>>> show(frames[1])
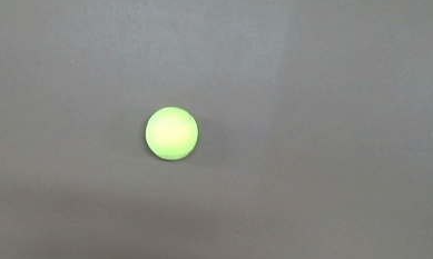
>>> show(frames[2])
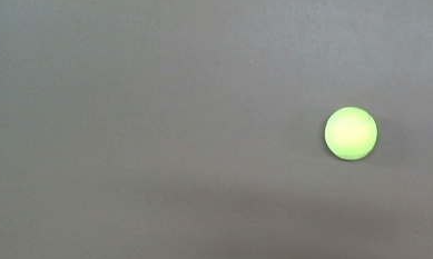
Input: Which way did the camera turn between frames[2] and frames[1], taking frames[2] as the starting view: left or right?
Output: right
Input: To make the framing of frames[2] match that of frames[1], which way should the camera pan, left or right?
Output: right
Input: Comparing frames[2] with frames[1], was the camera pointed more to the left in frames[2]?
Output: yes
